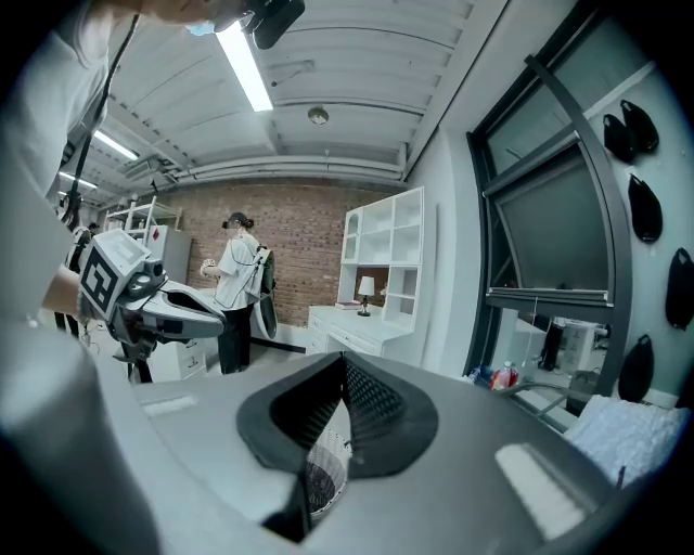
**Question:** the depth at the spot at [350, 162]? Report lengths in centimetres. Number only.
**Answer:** 179.5

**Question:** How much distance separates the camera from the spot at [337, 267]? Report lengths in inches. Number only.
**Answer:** 86.0

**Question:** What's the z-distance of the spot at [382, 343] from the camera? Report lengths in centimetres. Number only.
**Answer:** 92.2

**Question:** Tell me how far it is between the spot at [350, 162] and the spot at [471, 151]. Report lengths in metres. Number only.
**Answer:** 1.317

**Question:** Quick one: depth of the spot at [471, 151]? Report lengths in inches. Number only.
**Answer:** 41.6

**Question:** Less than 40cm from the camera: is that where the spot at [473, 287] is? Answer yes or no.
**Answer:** no

